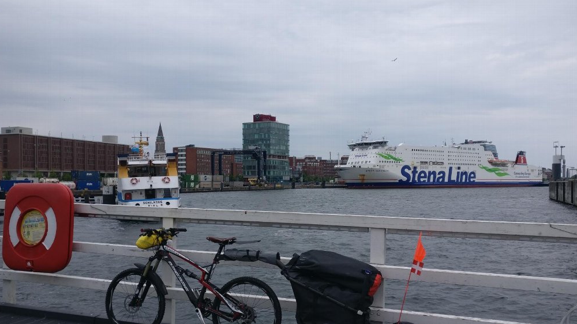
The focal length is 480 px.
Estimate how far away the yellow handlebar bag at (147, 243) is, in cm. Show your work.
Endpoints: (135, 243), (162, 240)
True size ≈ 22.2 cm
Size in pixels = √((162 − 135)² + (243 − 240)²) = 27 px
Depth = focal length × true size ÷ size in pixels = 480 × 22.2 ÷ 27 = 394.7 cm
